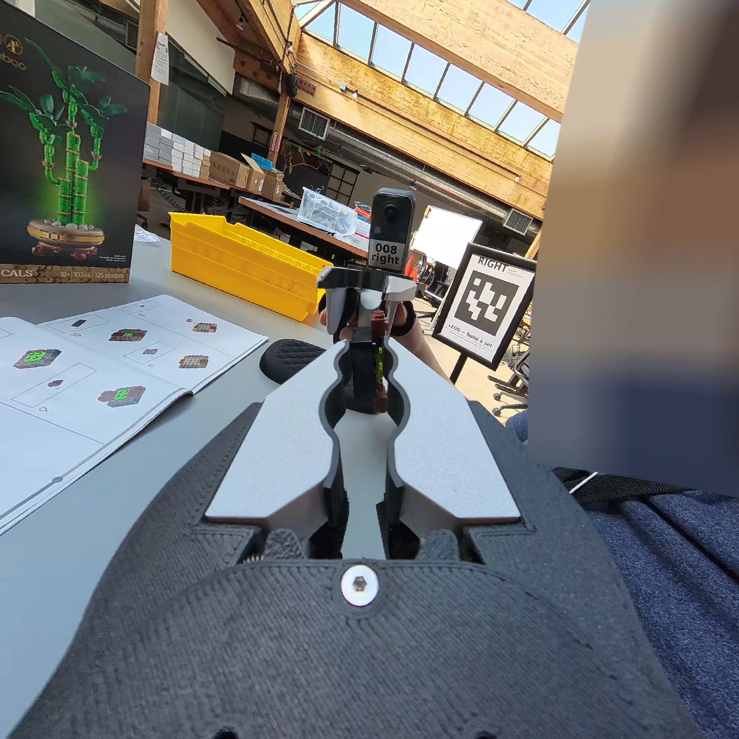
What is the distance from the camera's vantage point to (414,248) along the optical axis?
4.383 m

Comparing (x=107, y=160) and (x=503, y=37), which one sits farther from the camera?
(x=503, y=37)

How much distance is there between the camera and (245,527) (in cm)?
6.3

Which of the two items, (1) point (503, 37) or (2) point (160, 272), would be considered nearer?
(2) point (160, 272)

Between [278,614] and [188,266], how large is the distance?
675mm

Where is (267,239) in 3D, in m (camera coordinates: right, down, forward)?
(-0.244, -0.310, 0.743)

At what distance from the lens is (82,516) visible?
193 millimetres

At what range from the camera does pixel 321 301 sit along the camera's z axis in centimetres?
30.1

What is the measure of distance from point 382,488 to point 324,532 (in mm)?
86

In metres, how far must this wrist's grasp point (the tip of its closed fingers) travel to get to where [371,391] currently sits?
0.027

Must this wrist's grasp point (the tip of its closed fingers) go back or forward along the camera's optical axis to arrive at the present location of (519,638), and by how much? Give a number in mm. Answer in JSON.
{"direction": "back", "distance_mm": 108}

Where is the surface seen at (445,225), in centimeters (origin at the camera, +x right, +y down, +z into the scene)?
(99.2, -187.1, 402.4)

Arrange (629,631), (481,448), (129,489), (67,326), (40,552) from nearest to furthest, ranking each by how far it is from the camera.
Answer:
(629,631), (481,448), (40,552), (129,489), (67,326)

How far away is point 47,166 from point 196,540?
0.495 metres

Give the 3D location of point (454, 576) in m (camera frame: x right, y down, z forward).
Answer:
(0.014, 0.034, 0.051)

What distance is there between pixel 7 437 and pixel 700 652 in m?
0.408

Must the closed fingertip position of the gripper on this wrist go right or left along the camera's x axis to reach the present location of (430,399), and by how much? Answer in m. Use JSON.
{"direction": "right", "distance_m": 0.019}

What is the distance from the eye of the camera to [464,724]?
0.123 feet

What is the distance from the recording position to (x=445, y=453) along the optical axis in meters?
0.078

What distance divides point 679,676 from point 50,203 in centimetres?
63.7

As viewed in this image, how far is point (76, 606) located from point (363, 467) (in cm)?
22.8

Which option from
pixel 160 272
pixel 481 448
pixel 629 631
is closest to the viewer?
pixel 629 631

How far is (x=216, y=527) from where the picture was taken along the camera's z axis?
63 mm

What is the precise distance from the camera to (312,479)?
0.072 meters

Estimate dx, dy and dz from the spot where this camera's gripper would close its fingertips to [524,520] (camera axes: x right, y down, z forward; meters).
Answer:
(0.032, 0.045, -0.089)

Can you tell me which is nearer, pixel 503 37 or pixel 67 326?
pixel 67 326

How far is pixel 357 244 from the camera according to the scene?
1.912 m
